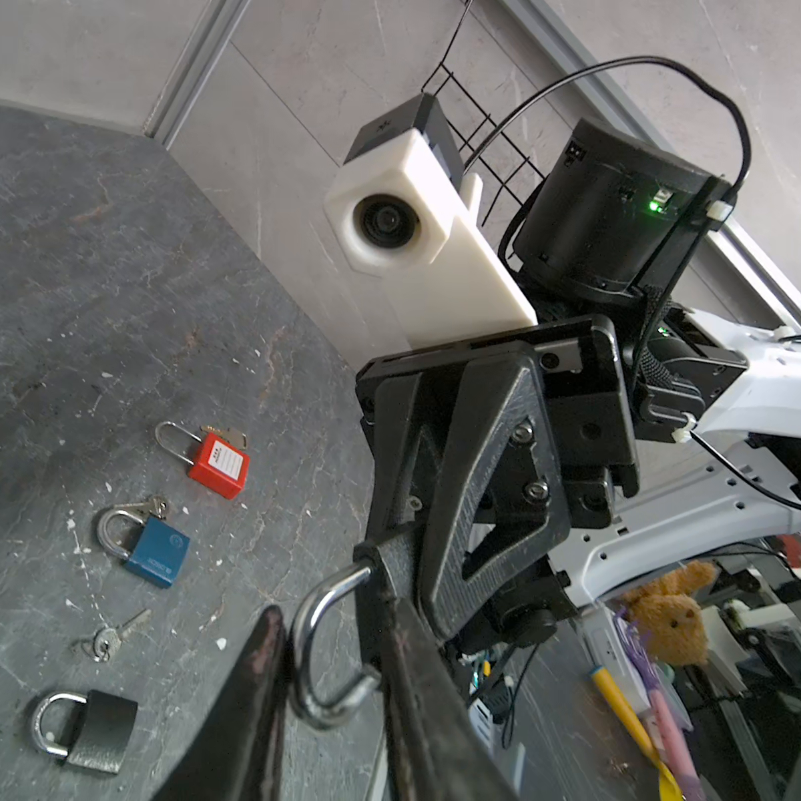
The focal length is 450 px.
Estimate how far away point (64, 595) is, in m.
0.273
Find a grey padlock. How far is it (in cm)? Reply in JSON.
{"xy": [109, 713], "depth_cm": 24.4}
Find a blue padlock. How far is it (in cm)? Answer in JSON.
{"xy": [158, 555], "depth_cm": 31.4}
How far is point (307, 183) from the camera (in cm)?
73.3
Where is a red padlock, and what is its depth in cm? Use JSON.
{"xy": [220, 465], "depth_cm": 39.2}
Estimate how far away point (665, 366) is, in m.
0.231
